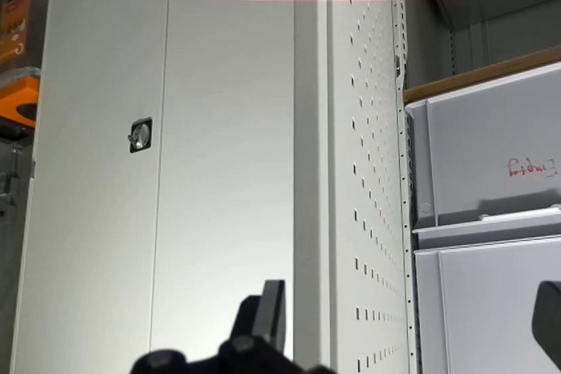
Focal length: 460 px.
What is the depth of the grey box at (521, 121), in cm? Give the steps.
True size ≈ 25.3 cm
Opposite edges: (515, 75), (534, 208)
Apparent size = √((534 - 515)² + (208 - 75)²) = 134 px
Depth = focal length · true size / apparent size = 460 · 25.3 / 134 = 86.9 cm
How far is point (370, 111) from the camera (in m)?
0.474
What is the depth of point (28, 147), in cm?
213.2
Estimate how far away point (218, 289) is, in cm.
108.8
